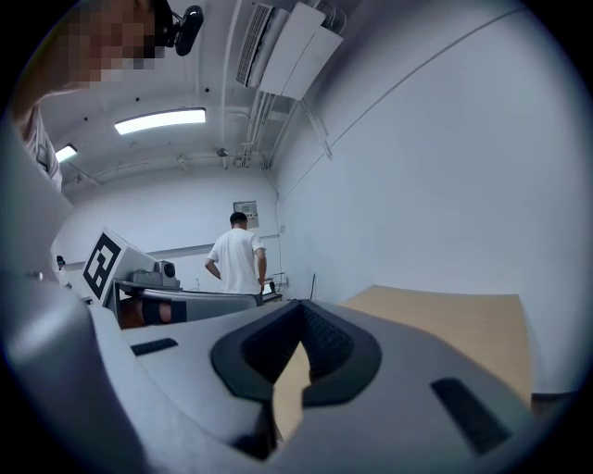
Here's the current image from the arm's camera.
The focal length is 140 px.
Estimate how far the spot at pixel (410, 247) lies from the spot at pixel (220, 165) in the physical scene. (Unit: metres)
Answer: 3.164 metres
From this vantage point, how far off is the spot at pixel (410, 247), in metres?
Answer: 0.747 metres
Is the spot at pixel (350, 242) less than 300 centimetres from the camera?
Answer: yep
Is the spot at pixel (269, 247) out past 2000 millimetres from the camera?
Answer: yep
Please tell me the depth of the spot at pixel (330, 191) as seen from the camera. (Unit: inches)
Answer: 53.6 inches
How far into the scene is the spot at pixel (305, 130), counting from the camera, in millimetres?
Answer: 1545 millimetres
